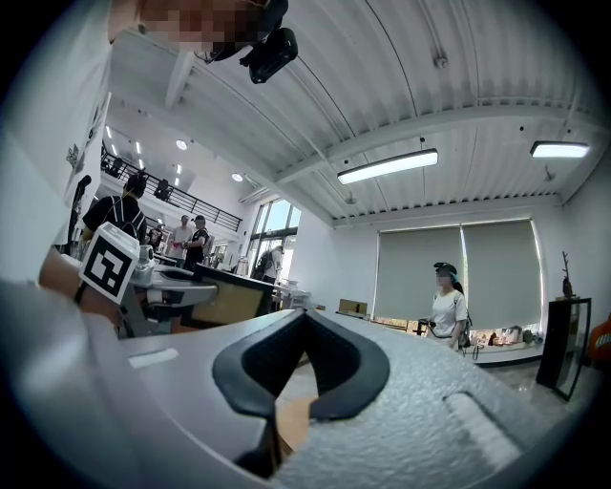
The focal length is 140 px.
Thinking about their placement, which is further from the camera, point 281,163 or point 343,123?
point 281,163

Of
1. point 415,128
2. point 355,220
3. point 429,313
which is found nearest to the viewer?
point 415,128

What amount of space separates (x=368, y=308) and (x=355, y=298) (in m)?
0.323

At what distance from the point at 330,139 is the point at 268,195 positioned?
16.580 feet

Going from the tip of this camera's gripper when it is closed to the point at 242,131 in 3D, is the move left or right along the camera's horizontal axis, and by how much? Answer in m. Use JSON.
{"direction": "left", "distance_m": 0.791}

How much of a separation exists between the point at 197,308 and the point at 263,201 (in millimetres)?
6849

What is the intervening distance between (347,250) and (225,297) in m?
3.154

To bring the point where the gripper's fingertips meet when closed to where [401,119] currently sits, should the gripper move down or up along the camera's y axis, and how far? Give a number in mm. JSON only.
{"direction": "up", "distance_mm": 1270}

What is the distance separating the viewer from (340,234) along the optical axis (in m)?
3.413

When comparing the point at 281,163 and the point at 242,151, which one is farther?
the point at 281,163

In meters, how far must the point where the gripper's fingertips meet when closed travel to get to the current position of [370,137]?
1.742

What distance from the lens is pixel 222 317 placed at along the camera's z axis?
0.212 meters

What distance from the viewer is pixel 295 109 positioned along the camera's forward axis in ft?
3.966

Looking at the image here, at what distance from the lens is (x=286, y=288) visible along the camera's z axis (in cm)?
298.7

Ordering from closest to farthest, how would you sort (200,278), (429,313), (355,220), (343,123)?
(200,278)
(343,123)
(429,313)
(355,220)

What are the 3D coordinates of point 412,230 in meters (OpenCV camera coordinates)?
(2.174, -0.195, 2.510)

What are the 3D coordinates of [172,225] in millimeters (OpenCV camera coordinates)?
(-5661, -618, 4875)

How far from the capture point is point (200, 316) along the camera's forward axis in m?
0.191

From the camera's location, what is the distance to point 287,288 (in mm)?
2989

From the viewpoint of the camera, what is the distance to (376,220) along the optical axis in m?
2.825

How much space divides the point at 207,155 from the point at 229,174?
1476 millimetres

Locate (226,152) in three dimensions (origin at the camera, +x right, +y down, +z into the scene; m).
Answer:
(-1.013, -1.143, 1.570)

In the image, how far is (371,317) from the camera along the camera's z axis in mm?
2408

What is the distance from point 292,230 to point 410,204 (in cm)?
352.3

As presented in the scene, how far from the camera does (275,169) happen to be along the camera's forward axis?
7.040ft

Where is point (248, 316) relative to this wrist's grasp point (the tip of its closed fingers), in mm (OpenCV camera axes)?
(-96, 87, 131)
